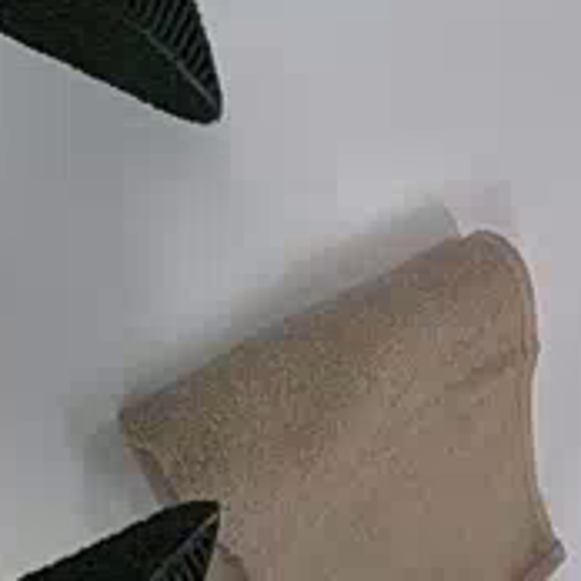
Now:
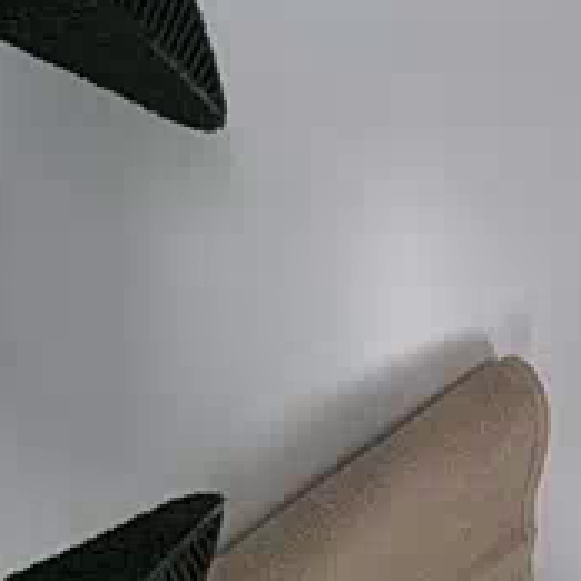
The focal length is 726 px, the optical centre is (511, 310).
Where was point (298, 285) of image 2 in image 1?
[275, 287]
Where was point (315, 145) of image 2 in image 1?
[289, 152]
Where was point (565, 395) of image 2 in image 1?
[543, 396]
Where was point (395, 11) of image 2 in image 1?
[364, 24]
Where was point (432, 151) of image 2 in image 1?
[404, 158]
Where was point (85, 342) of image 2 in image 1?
[67, 341]
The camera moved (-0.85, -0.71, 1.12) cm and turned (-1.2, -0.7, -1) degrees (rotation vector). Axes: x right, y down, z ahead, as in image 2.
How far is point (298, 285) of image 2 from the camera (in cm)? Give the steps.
In image 1: (275, 287)
Lens distortion: small
With the camera's turn undone = (275, 287) rotated by (1.2, 0.7, 1) degrees = (285, 268)
Parallax in y = 268 - 285 = -17 px
Pixels from centre = 268 - 310 = -42 px
Depth = (focal length * move down - pixels from centre * move ahead) / parallax = (726 * (-0.71) - (-42) * 1.12) / (-17) = (-515.46 - (-47.04)) / (-17) = -468.42 / (-17) = 27.6 cm
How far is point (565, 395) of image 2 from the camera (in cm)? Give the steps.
In image 1: (543, 396)
Lens distortion: small
With the camera's turn undone = (543, 396) rotated by (1.2, 0.7, 1) degrees = (550, 381)
Parallax in x = 550 - 565 = -15 px
Pixels from centre = 550 - 511 = 39 px
Depth = (focal length * move right - pixels from centre * move ahead) / parallax = (726 * (-0.85) - 39 * 1.12) / (-15) = (-617.1 - 43.68) / (-15) = -660.78 / (-15) = 44.1 cm
